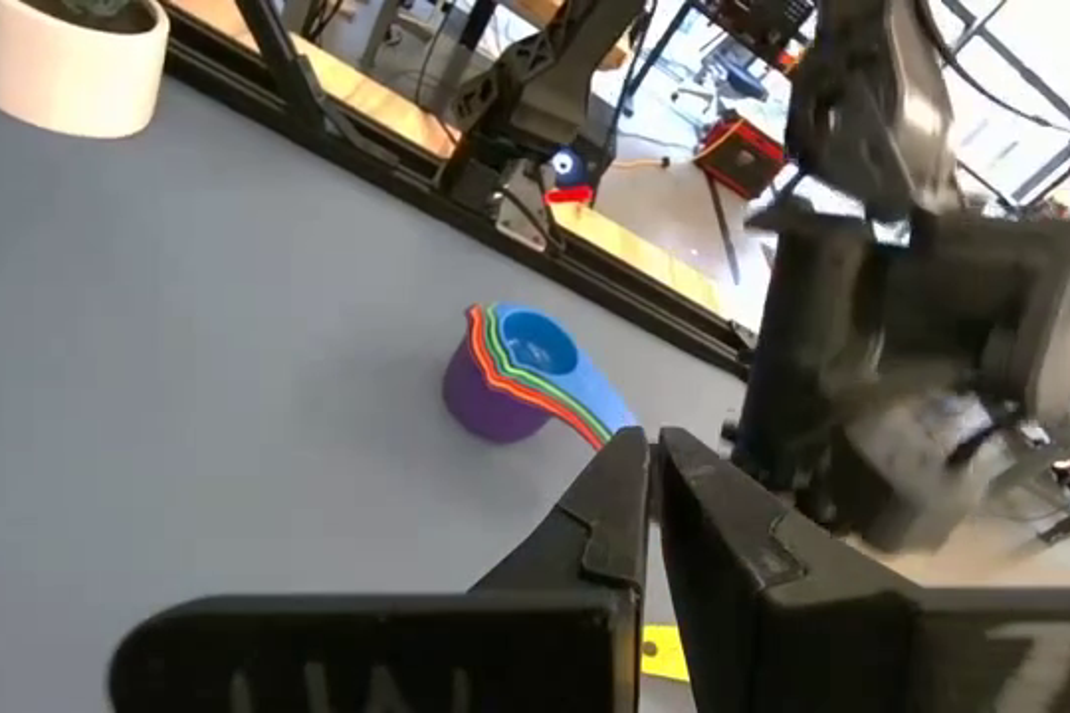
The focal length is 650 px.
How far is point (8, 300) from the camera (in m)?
0.317
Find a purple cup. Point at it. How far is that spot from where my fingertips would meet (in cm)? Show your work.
Where the fingertips would meet: at (668, 464), depth ≈ 10.9 cm
Purple cup: at (492, 414), depth ≈ 41.7 cm
Ahead = object depth - fingertip depth = 41.7 - 10.9 = 30.8 cm
Right of the fingertips ≈ -8.3 cm
Down from the fingertips ≈ 2.1 cm
Distance = sqrt(ahead^2 + right^2 + down^2) = sqrt(30.8^2 + (-8.3)^2 + 2.1^2) = 32.0 cm
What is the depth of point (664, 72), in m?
4.120
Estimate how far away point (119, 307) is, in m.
0.347
